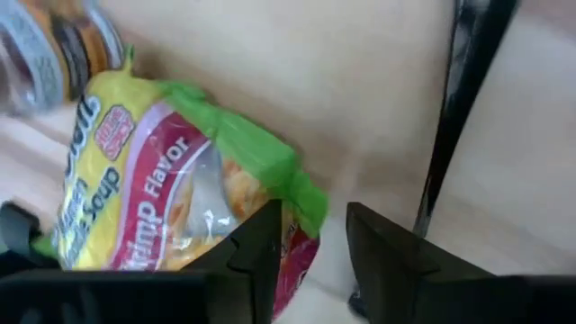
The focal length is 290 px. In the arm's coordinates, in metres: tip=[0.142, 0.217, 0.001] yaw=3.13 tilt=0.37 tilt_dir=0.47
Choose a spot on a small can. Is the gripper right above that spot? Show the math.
Small can: pixel (54, 45)
Where the gripper would land: (315, 212)
Gap right in the image ≈ -0.090 m
Gap up in the image ≈ 0.056 m
Image right, in the arm's axes = (cos(yaw), sin(yaw)) = (cos(3.13), sin(3.13)) = (-1.000, 0.012)
Image up, in the arm's axes = (-sin(yaw), cos(yaw)) = (-0.012, -1.000)
Move = gap right × image right + gap up × image up = -0.090 × (-1.000, 0.012) + 0.056 × (-0.012, -1.000) = (0.089, -0.057) m
Goal = tip + move = (0.142, 0.217) + (0.089, -0.057) = (0.231, 0.160) m
Length of the move = √(0.089² + (-0.057)²) = 0.106 m
Lined up (within 0.02 m)? 0.106 ≥ 0.02, so no
